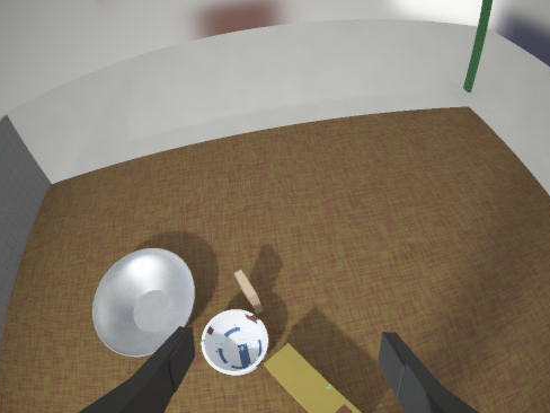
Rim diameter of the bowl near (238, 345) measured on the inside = 10.0cm
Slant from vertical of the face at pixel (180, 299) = 58 deg
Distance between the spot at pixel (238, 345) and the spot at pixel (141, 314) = 21.4cm
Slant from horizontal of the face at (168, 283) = 30 deg
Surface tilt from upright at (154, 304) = 90 deg
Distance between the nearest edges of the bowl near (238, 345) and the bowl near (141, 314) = 3.3cm
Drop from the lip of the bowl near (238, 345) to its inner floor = 4.9cm
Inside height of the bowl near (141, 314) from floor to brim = 5.8cm
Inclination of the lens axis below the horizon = 49 deg
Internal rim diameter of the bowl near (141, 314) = 21.7cm
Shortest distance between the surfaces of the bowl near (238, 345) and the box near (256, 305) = 1.7cm
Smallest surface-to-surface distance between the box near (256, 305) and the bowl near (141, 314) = 7.7cm
